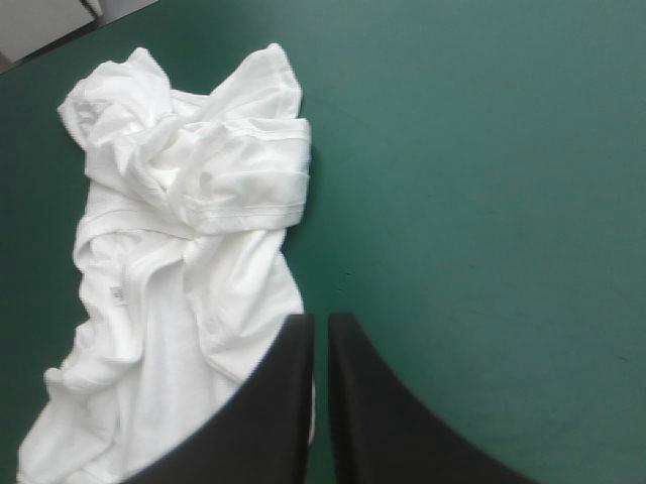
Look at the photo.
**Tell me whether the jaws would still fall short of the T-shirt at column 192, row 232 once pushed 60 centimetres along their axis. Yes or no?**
no

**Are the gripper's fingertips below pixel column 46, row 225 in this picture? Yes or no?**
yes

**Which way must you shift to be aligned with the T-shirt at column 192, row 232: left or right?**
left

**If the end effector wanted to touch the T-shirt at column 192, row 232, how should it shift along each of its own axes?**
left: 10.3 centimetres, down: 8.5 centimetres, forward: 27.9 centimetres

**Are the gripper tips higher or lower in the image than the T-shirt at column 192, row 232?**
lower

